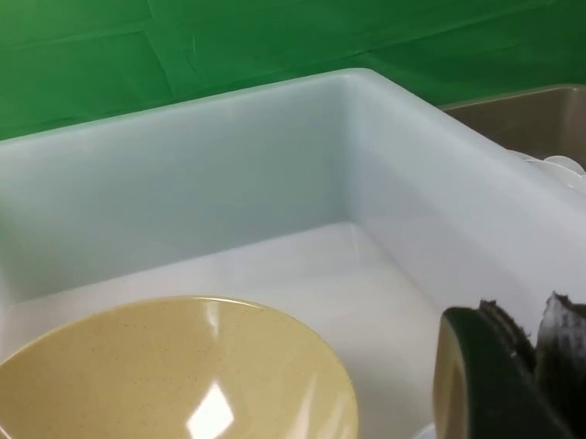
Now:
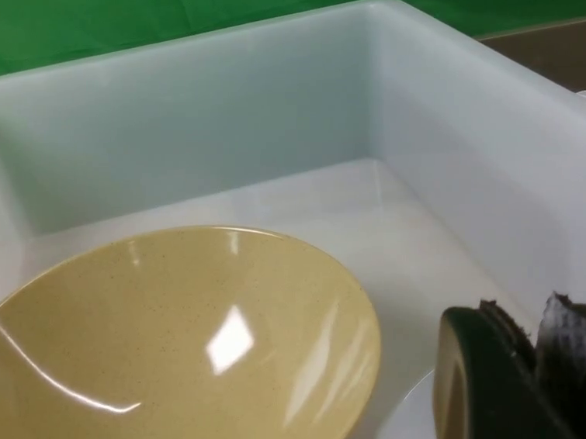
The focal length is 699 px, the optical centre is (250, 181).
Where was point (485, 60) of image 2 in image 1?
[455, 133]
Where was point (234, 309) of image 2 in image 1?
[214, 382]
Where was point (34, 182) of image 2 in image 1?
[16, 248]
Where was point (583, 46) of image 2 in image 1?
[550, 113]
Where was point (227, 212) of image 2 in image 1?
[208, 277]
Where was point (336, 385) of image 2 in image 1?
out of view
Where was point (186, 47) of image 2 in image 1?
[168, 117]
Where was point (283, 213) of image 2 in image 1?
[263, 278]
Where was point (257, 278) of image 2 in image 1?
[237, 349]
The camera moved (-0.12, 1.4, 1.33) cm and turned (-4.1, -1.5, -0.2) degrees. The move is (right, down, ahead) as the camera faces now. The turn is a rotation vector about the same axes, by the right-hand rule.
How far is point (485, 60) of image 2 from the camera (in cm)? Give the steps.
Same point in image 1: (455, 133)
Lens distortion: small
With the camera's turn undone = (455, 133) rotated by (4.1, 1.5, 0.2) degrees = (477, 83)
Parallax in y = 83 - 60 = 23 px
Pixels from centre = 83 - 181 = -98 px
Depth = (focal length · move down - pixels from centre · move ahead) / parallax = (699 · 1.4 - (-98) · 1.33) / 23 = (978.6 - (-130.34)) / 23 = 1108.94 / 23 = 48.2 cm
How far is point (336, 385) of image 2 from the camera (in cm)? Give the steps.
Same point in image 1: out of view, so can't triangulate
Depth by eye ≈ 34.8 cm
